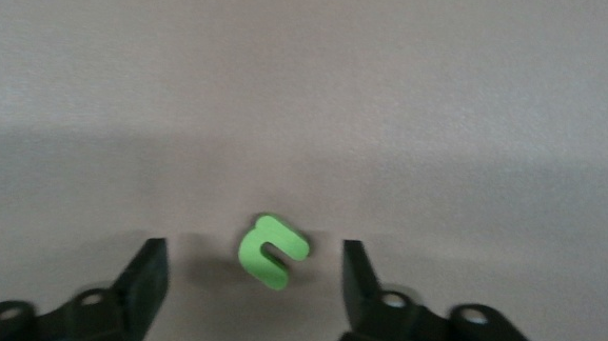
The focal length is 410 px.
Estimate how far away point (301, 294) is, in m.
0.169
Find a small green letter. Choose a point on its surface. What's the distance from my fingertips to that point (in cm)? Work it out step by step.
Where the fingertips would meet: pixel (253, 271), depth: about 16.4 cm
Small green letter: pixel (270, 231), depth: about 16.2 cm
Ahead = object depth - fingertip depth = 16.2 - 16.4 = -0.2 cm
Right of the fingertips: about 0.7 cm
Down from the fingertips: about -1.7 cm
Total distance = sqrt(ahead^2 + right^2 + down^2) = sqrt((-0.2)^2 + 0.7^2 + (-1.7)^2) = 1.8 cm
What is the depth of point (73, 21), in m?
0.172
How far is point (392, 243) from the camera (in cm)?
17.1
